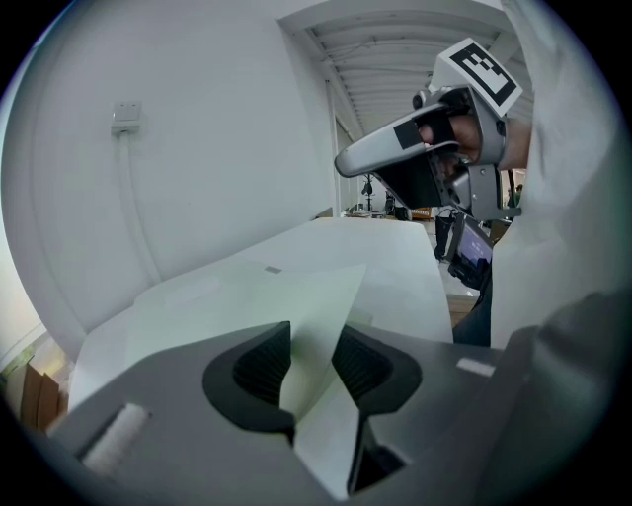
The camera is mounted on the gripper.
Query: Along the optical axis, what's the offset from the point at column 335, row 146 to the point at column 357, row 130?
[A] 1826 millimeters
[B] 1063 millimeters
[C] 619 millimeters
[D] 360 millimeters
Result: [A] 1826 millimeters
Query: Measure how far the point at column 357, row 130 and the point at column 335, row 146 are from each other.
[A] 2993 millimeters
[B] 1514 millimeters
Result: [A] 2993 millimeters
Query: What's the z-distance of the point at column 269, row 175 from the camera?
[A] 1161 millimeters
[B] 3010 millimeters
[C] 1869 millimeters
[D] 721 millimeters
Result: [D] 721 millimeters
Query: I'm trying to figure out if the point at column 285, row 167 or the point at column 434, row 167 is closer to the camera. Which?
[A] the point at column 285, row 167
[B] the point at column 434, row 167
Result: [B] the point at column 434, row 167
